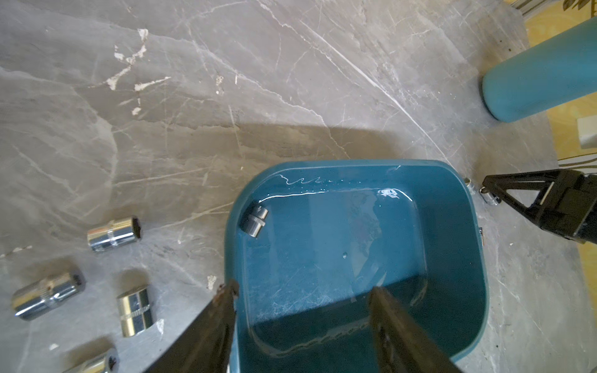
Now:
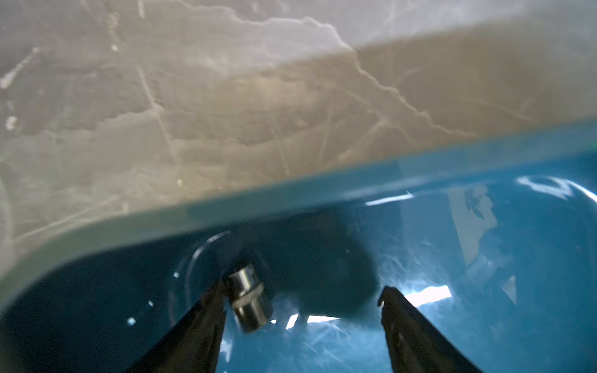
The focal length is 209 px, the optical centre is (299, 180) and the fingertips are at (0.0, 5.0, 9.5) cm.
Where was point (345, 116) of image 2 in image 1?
[323, 154]
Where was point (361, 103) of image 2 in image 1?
[330, 150]
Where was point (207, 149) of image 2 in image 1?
[259, 154]
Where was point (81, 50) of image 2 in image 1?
[197, 87]
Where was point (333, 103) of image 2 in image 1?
[319, 148]
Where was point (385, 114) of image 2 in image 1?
[339, 157]
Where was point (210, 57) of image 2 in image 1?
[267, 112]
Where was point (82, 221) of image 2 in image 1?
[173, 179]
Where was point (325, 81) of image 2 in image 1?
[316, 137]
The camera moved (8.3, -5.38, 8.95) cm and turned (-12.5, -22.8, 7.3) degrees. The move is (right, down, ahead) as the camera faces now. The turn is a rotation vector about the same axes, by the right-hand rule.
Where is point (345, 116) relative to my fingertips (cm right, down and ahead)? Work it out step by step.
In image 1: (323, 154)
Lens distortion: small
Without the rotation = (323, 154) rotated by (12.5, 22.8, -7.3) degrees = (413, 88)
Disparity in x = 413 − 345 = 68 px
Pixels from centre = 413 − 299 = 114 px
Depth = (focal length × move right − pixels from centre × move ahead) ÷ disparity = (209 × 8.3 − 114 × 8.95) ÷ 68 = (1734.7 − 1020.3) ÷ 68 = 714.4 ÷ 68 = 10.5 cm
Right of the camera ≈ 2.3 cm
Down from the camera ≈ -3.0 cm
From the fingertips = (right, down, depth) − fingertips = (2.3, -3.0, 10.5) − (0.0, 5.0, 9.5) = (2.3, -8.0, 1.0) cm
Between the fingers? no
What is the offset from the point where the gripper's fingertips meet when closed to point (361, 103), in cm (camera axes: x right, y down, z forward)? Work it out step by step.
In image 1: (330, 150)
Lens distortion: small
Without the rotation = (330, 150) rotated by (12.5, 22.8, -7.3) degrees = (423, 81)
Disparity in x = 423 − 361 = 62 px
Pixels from centre = 423 − 299 = 124 px
Depth = (focal length × move right − pixels from centre × move ahead) ÷ disparity = (209 × 8.3 − 124 × 8.95) ÷ 62 = (1734.7 − 1109.8) ÷ 62 = 624.9 ÷ 62 = 10.1 cm
Right of the camera ≈ 3.0 cm
Down from the camera ≈ -3.5 cm
From the fingertips = (right, down, depth) − fingertips = (3.0, -3.5, 10.1) − (0.0, 5.0, 9.5) = (3.0, -8.5, 0.6) cm
Between the fingers? no
